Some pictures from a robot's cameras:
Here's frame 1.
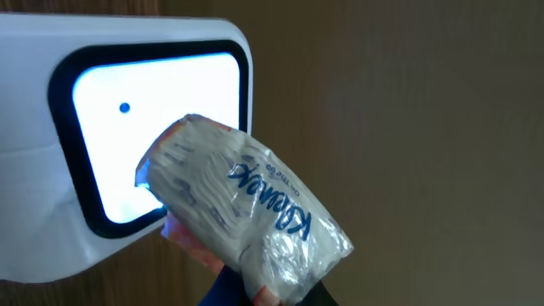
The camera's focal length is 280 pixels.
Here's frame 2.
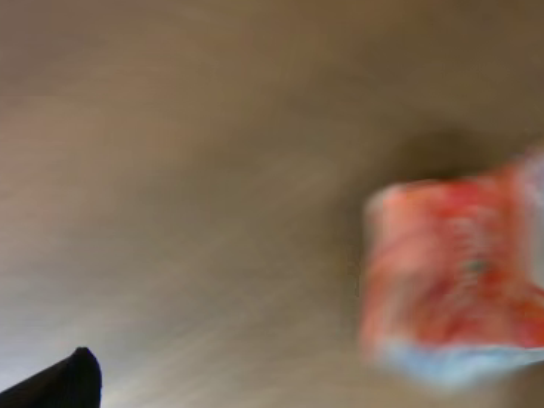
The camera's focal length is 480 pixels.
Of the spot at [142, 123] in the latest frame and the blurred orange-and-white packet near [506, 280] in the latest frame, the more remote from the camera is the spot at [142, 123] in the latest frame.
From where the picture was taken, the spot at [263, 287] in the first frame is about 66 millimetres away.
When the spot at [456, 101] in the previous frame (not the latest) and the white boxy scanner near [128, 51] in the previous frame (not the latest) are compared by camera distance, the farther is the spot at [456, 101] in the previous frame (not the latest).
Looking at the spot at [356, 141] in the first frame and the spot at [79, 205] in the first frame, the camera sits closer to the spot at [79, 205] in the first frame.
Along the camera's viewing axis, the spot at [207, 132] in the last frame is 197 millimetres out.
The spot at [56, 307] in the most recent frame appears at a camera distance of 196 millimetres.
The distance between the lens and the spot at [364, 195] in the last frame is 182 millimetres.
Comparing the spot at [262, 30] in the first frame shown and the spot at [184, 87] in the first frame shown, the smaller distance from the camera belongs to the spot at [184, 87] in the first frame shown.
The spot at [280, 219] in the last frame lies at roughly 187 millimetres from the camera.
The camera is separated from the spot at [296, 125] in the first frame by 204 millimetres.
